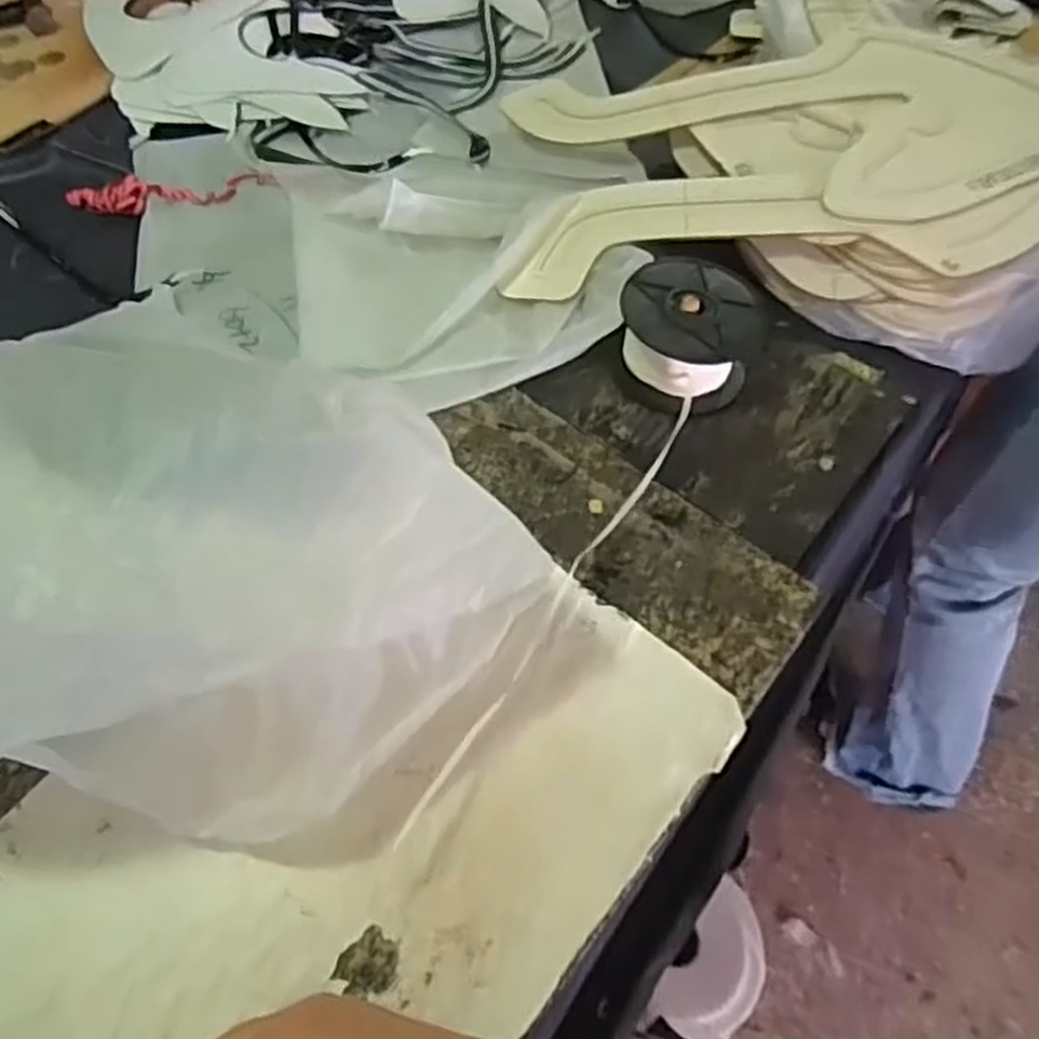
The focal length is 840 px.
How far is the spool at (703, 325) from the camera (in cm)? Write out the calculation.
Edges: (694, 257), (694, 413)
Actual size ≈ 10.9 cm
Size in the image = 413 − 257 = 156 px
Distance = focal length × actual size ÷ size in the image = 840 × 10.9 ÷ 156 = 58.7 cm
